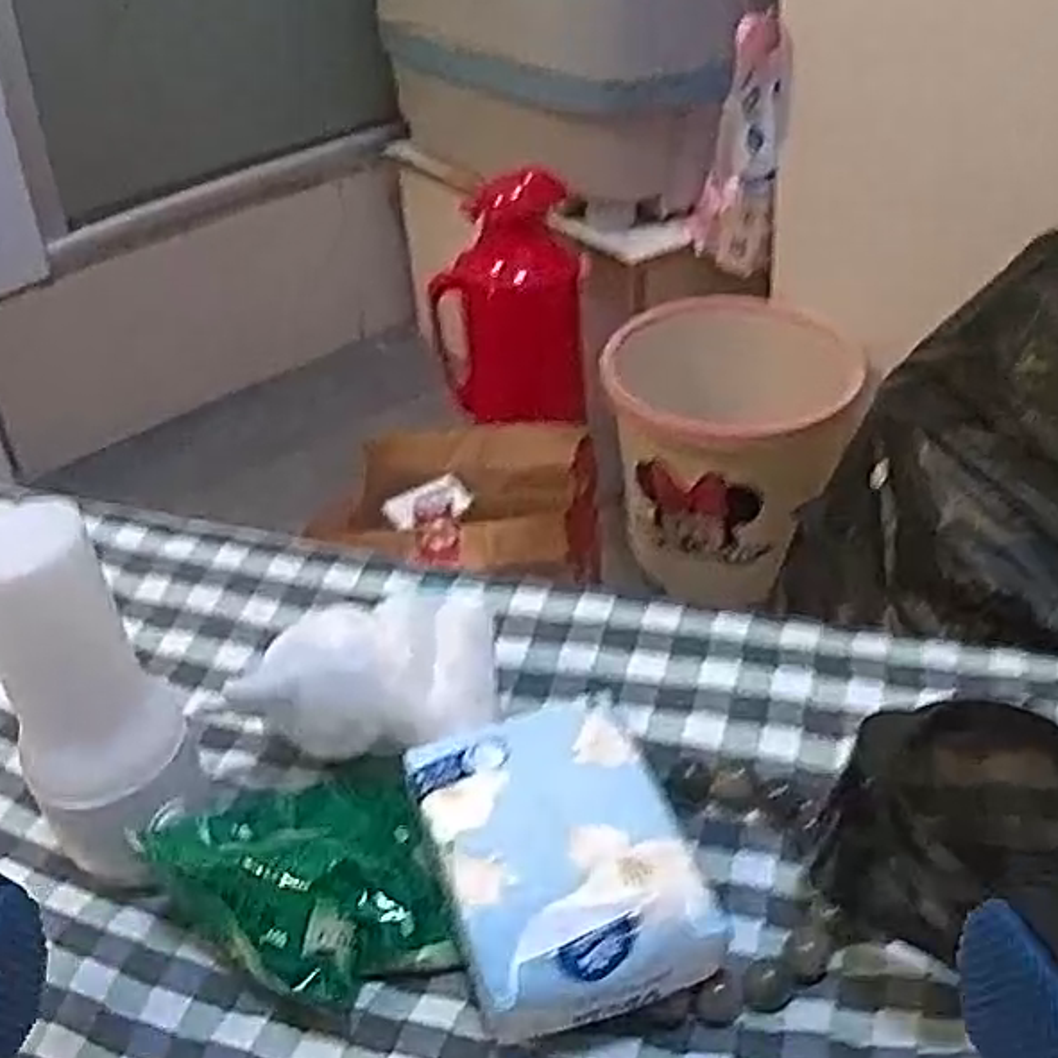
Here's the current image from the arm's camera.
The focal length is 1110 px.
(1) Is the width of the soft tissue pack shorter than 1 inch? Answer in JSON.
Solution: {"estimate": false}
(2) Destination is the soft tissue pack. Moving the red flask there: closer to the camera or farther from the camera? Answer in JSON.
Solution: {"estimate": "closer"}
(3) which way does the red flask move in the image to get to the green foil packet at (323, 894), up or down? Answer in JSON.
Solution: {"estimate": "down"}
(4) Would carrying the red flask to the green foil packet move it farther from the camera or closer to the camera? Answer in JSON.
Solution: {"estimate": "closer"}
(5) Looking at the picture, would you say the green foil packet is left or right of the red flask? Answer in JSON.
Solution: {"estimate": "left"}
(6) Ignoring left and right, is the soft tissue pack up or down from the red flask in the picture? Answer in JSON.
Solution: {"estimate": "down"}
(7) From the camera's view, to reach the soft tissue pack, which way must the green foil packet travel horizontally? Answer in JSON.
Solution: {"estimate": "right"}
